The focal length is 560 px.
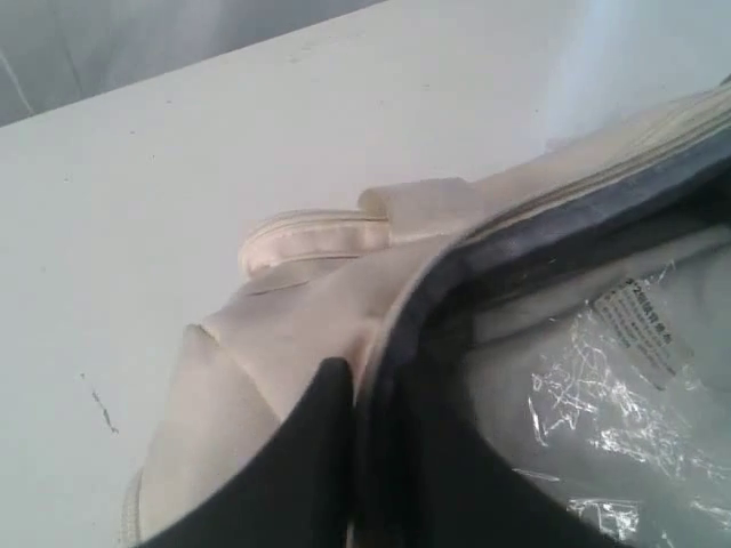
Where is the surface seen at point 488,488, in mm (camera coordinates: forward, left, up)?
(71, -16, -30)

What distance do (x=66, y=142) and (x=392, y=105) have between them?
0.256 m

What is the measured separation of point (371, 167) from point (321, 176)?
0.040 metres

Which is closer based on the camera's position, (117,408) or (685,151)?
(685,151)

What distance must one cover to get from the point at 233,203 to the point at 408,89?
0.644 feet

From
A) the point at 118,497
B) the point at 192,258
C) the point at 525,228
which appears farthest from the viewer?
the point at 192,258

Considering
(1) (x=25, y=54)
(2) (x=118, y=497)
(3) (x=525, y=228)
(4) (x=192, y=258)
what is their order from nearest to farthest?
(3) (x=525, y=228), (2) (x=118, y=497), (4) (x=192, y=258), (1) (x=25, y=54)

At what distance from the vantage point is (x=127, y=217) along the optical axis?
383 millimetres

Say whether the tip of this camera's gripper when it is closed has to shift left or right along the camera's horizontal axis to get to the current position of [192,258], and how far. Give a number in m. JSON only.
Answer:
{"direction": "left", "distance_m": 0.112}

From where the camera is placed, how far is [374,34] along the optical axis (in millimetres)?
550

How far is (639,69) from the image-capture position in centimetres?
53.1

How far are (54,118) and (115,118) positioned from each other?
0.153 ft

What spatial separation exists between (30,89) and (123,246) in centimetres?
22.4

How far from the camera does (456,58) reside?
0.529 meters

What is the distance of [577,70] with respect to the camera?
0.526m

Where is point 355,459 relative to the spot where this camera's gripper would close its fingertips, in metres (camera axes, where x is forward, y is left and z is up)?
(-0.019, 0.003, -0.006)

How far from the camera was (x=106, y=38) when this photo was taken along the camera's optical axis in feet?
1.634

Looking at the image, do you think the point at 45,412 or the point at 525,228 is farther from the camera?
the point at 45,412

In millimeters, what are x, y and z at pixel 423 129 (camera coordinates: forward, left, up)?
(459, -48, 97)

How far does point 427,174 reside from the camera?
42.5 centimetres

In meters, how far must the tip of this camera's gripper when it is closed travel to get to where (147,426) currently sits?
0.212

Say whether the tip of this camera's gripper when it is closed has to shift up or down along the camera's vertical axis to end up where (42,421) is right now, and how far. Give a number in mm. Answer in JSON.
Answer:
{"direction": "down", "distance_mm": 56}

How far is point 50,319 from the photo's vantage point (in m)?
0.330

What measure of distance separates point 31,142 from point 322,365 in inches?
16.16

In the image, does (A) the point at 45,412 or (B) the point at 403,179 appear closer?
(A) the point at 45,412

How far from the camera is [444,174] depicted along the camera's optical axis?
0.426 metres

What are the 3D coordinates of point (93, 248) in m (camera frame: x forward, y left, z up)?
(0.364, 0.174, 0.000)
